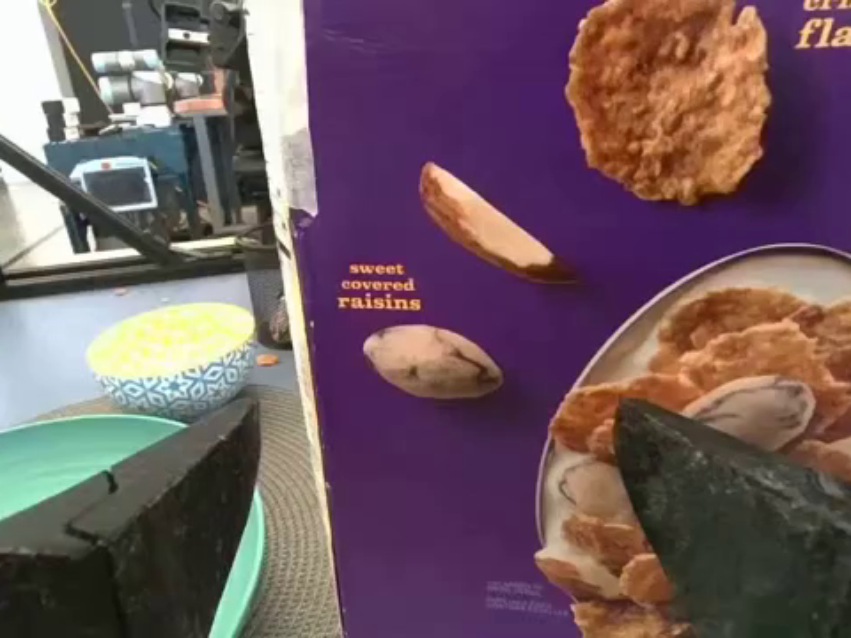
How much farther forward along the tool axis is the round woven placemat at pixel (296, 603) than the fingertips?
It's 10.2 centimetres.
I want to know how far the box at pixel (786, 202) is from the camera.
9.9 centimetres or so.
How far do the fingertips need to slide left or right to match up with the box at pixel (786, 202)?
It comes to 6.1 centimetres to the right.
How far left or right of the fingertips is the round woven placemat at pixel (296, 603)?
4.9 centimetres to the left, roughly.
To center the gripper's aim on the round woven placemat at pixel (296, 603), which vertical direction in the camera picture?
It has to go down to point at the round woven placemat at pixel (296, 603).
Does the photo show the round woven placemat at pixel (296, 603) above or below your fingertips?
The round woven placemat at pixel (296, 603) appears below the fingertips in the photo.
